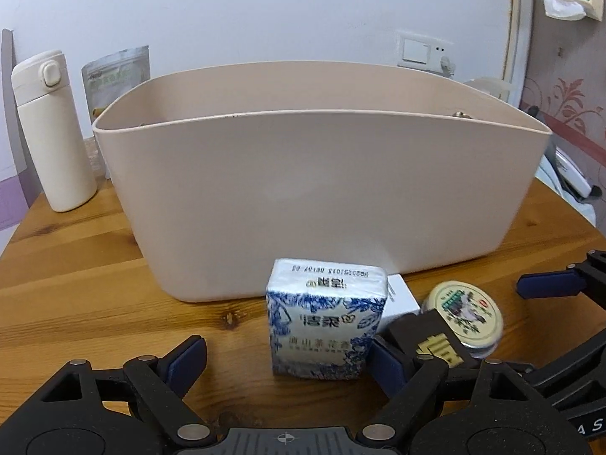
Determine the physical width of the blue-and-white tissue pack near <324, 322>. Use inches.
Approx. 1.7 inches.

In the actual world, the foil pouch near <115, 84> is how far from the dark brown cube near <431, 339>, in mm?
Approx. 399 millimeters.

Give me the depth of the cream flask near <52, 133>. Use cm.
Approx. 23.2 centimeters.

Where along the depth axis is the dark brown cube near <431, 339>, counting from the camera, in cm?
Approx. 13.8 centimeters.

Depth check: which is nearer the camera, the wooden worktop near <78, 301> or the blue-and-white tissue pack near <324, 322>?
The blue-and-white tissue pack.

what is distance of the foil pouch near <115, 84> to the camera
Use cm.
Approx. 28.8 centimeters.

